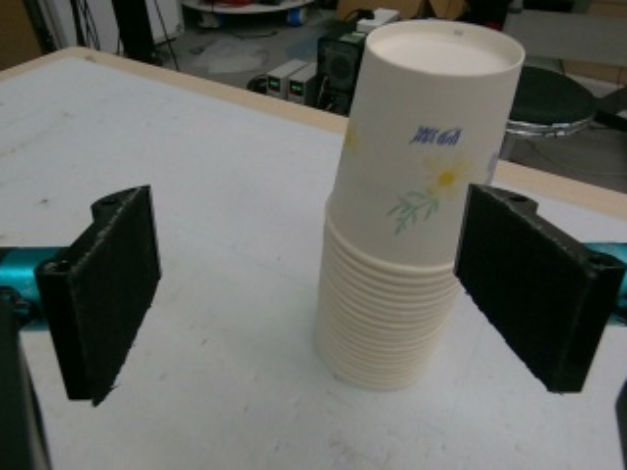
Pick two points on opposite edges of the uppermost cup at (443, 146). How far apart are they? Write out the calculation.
Physical size ≈ 5.4 cm
Endpoints: (350, 123), (495, 159)
Apparent size = √((495 - 350)² + (159 - 123)²) = 149 px
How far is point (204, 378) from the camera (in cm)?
25.4
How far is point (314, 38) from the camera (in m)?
2.617
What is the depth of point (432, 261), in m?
0.175
